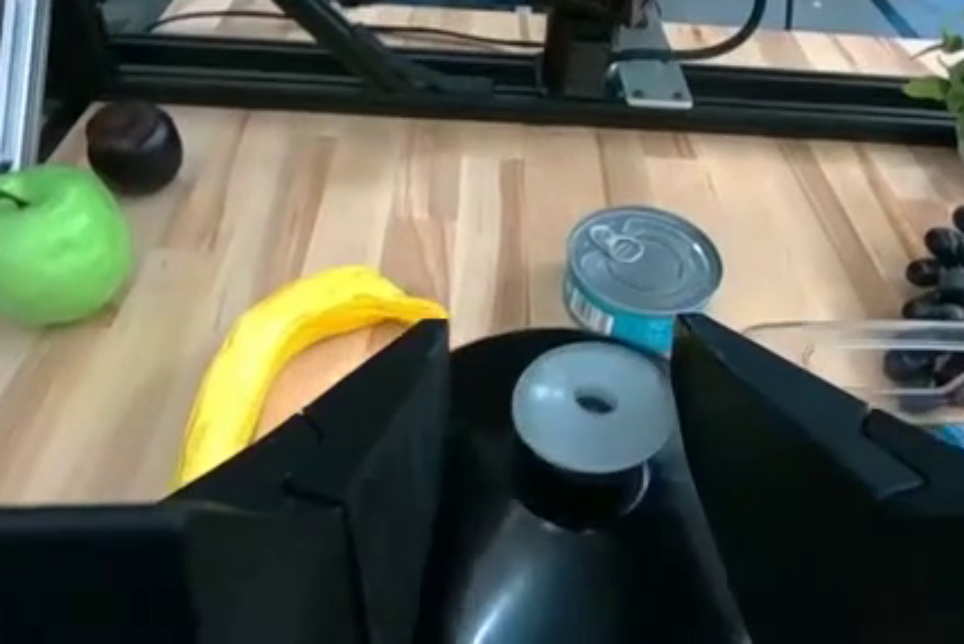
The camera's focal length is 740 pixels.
[request] If the left and right halves of the photo were swapped, would the tin seen at (642, 260) end up in the left half?
[reply] Yes
[request] If the camera were rotated 180 degrees about its viewing axis, would the banana appear to the left of the gripper?
[reply] No
[request] Coming at the banana from the side nearest the gripper: is that from the left or right in the image?
[reply] Right
